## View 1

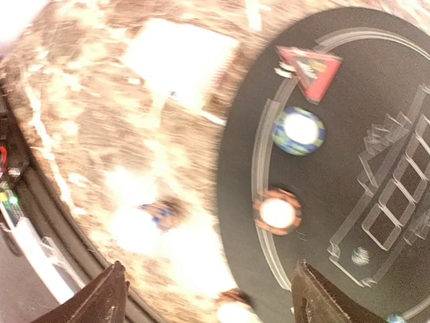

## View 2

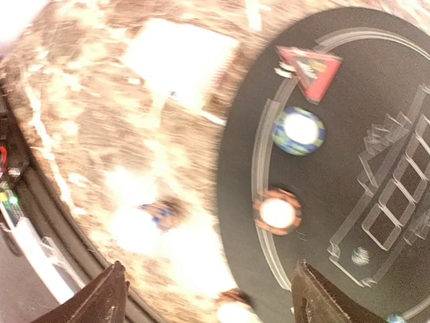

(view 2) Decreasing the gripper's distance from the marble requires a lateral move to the left.
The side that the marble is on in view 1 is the left.
